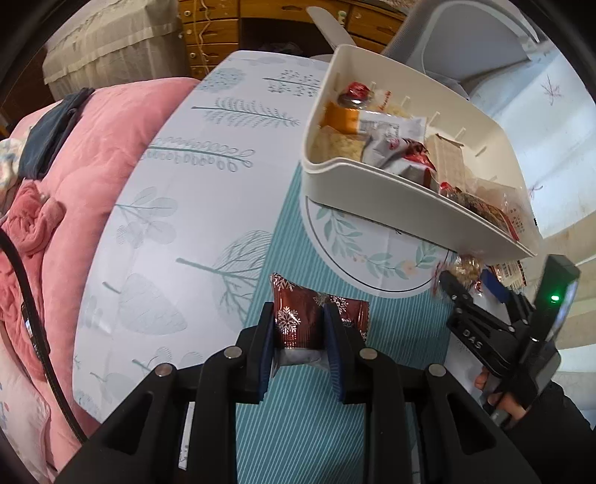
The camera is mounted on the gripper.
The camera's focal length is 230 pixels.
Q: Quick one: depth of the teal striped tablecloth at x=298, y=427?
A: 17.1 centimetres
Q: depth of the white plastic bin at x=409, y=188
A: 15.5 centimetres
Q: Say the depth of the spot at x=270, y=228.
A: 22.2 centimetres
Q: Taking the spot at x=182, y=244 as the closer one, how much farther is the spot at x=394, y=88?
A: 5.3 centimetres
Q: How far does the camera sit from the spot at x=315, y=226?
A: 22.7 centimetres
